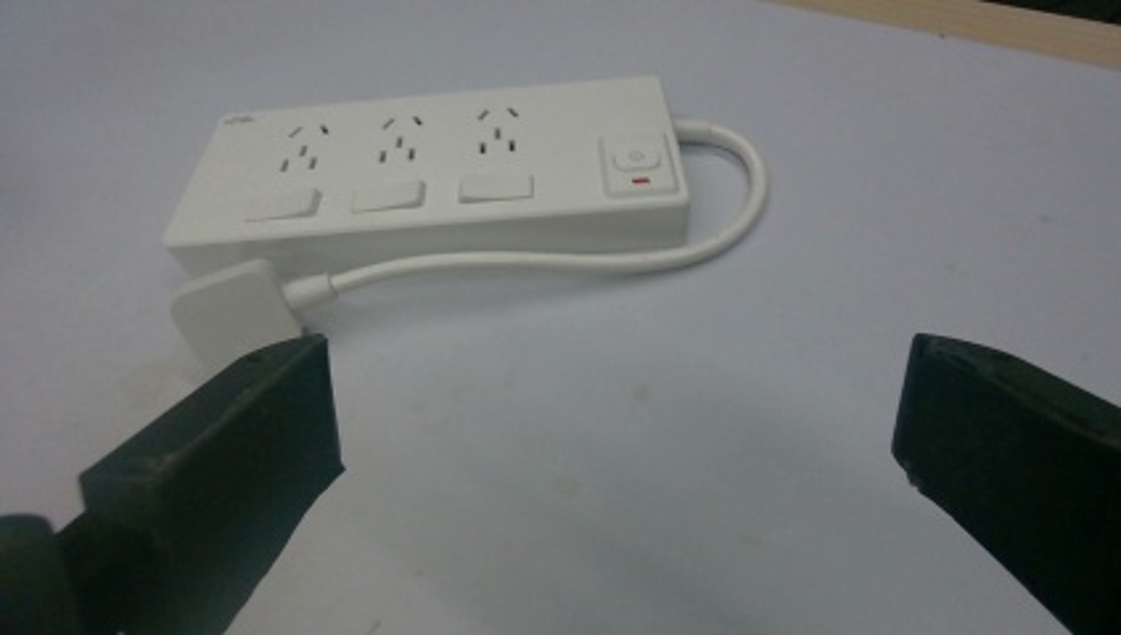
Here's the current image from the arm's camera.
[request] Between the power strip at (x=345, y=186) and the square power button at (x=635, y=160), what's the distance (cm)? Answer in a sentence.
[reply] The distance of the power strip at (x=345, y=186) from the square power button at (x=635, y=160) is about 12.2 cm.
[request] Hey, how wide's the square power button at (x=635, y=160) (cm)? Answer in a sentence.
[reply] The breadth of the square power button at (x=635, y=160) is about 2.8 cm.
